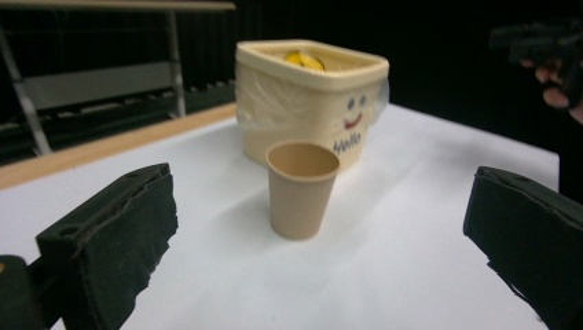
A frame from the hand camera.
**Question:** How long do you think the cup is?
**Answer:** Around 10.0cm

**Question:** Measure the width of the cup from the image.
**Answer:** Around 5.6cm

